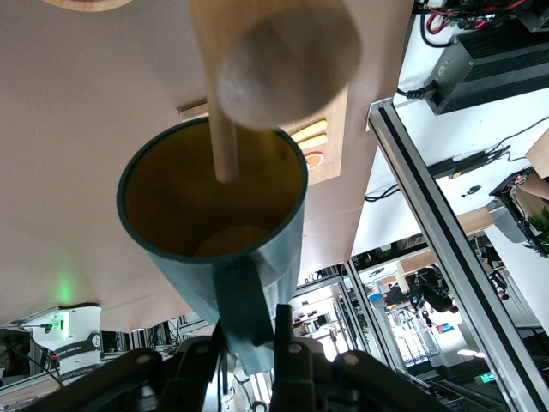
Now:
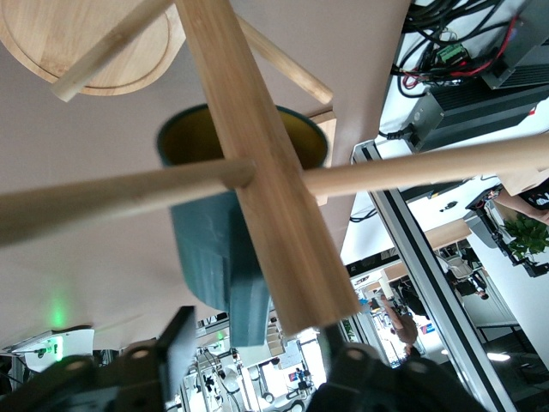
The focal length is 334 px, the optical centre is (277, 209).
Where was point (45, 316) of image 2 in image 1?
[52, 290]
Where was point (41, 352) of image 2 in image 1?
[48, 327]
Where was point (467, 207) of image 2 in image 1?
[491, 193]
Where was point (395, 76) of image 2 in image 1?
[418, 16]
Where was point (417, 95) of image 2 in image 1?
[442, 45]
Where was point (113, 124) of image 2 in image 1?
[99, 55]
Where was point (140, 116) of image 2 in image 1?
[128, 47]
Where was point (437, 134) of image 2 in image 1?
[464, 90]
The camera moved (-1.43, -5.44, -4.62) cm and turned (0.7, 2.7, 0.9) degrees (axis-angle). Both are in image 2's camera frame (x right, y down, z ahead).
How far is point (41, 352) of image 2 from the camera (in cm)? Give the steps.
Match in image 1: (48, 327)
Lens distortion: small
With the camera's turn undone = (48, 327) rotated by (-0.7, -2.7, -0.9) degrees = (25, 340)
Disparity in x = 25 - 41 = -16 px
Pixels from centre = 25 - 277 = -252 px
Depth = (focal length * move right - pixels from centre * move ahead) / disparity = (334 * (-1.43) - (-252) * (-4.62)) / (-16) = (-477.62 - 1164.24) / (-16) = -1641.86 / (-16) = 102.6 cm
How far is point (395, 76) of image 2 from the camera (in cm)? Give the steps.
Match in image 1: (418, 16)
Lens distortion: small
With the camera's turn undone = (418, 16) rotated by (-0.7, -2.7, -0.9) degrees = (396, 23)
Disparity in y = 23 - 76 = -53 px
Pixels from centre = 23 - 209 = -186 px
Depth = (focal length * move down - pixels from centre * move ahead) / disparity = (334 * (-5.44) - (-186) * (-4.62)) / (-53) = (-1816.96 - 859.32) / (-53) = -2676.28 / (-53) = 50.5 cm
